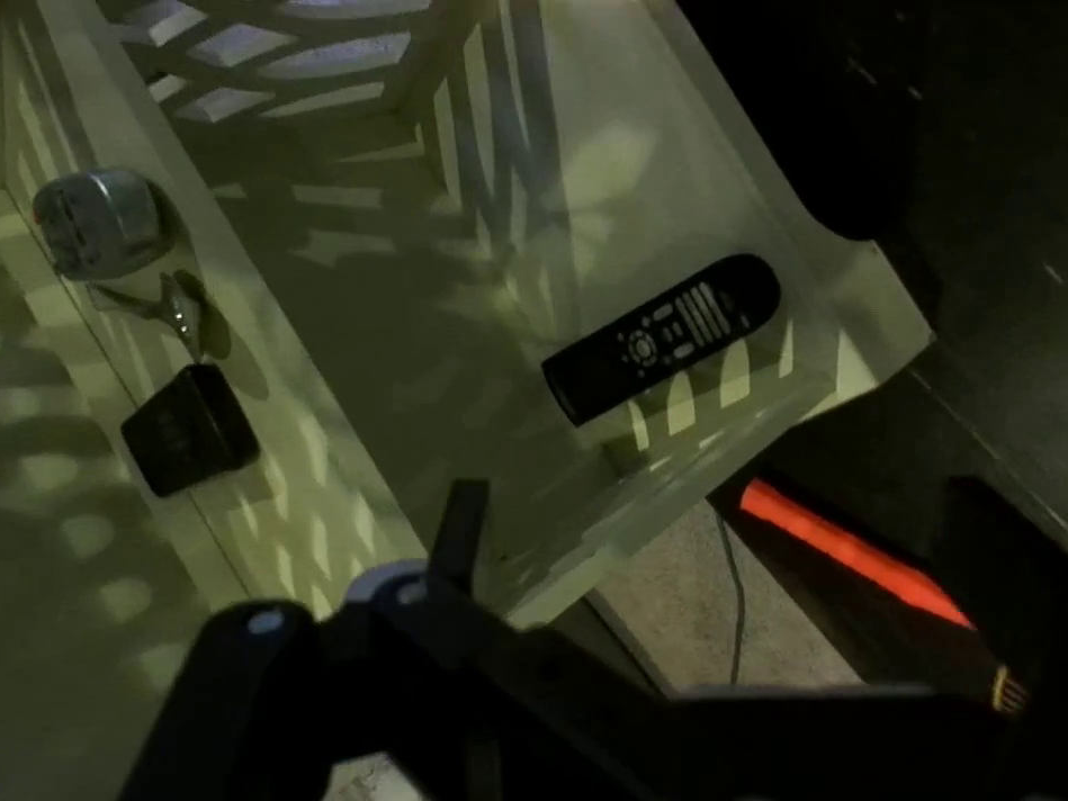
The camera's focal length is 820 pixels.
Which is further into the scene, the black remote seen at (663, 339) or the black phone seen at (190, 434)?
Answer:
the black remote
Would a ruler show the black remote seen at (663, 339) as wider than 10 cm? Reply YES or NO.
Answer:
NO
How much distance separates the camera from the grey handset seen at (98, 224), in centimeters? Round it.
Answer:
about 35 cm
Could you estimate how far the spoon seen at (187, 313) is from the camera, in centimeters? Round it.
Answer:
about 37 cm
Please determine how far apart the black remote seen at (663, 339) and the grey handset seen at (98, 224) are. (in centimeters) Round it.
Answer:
about 35 cm
